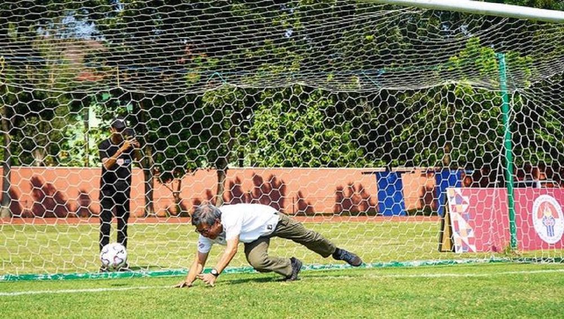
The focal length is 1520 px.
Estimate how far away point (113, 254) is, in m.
15.641
